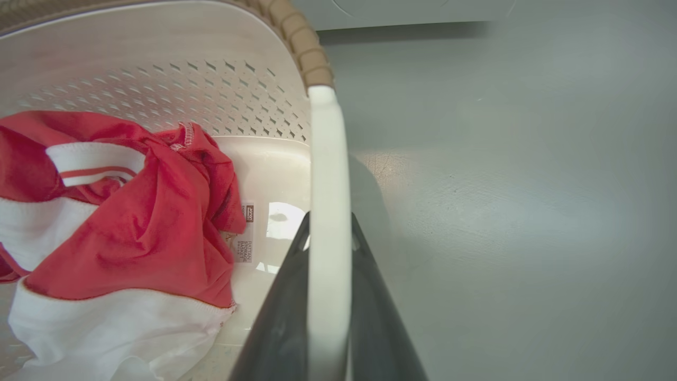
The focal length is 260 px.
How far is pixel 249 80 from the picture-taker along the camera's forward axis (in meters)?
0.174

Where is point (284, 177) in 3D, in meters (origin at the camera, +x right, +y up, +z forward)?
(-0.050, 0.031, 0.243)

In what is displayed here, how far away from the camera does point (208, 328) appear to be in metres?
0.214

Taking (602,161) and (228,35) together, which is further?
(602,161)

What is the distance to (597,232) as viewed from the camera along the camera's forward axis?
0.744 feet

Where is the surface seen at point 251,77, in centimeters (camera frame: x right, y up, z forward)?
(-5.8, 8.9, 17.2)

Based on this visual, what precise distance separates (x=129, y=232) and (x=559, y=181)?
0.351 metres

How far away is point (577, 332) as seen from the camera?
0.216 metres

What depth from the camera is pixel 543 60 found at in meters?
0.240

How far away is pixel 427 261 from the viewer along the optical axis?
0.259m

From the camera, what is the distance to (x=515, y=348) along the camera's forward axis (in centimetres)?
23.5

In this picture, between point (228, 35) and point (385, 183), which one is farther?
point (385, 183)

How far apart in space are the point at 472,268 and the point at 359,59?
0.808ft

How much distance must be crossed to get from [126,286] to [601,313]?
37.8 cm

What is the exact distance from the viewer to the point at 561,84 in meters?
0.236

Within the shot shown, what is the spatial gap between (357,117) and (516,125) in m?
0.154

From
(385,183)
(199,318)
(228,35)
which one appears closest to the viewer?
(228,35)

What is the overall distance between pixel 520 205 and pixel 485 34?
17.3 centimetres

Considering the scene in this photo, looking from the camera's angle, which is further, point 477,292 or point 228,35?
point 477,292

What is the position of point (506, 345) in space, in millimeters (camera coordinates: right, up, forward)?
(158, -127, 237)

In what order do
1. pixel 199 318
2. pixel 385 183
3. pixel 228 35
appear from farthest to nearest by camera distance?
pixel 385 183 → pixel 199 318 → pixel 228 35

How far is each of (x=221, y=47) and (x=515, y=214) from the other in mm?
275

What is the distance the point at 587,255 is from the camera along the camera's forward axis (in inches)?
8.96
